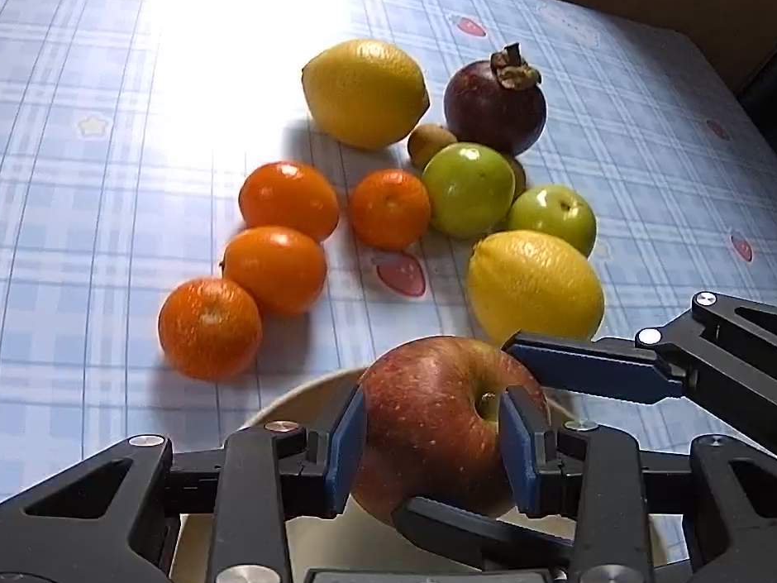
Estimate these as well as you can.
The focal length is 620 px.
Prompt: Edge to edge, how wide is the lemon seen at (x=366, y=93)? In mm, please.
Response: 58 mm

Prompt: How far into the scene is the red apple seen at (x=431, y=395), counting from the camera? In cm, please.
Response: 14.2 cm

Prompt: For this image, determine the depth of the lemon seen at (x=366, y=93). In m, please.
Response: 0.287 m

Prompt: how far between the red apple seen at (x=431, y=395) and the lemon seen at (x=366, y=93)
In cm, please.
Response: 18.4 cm

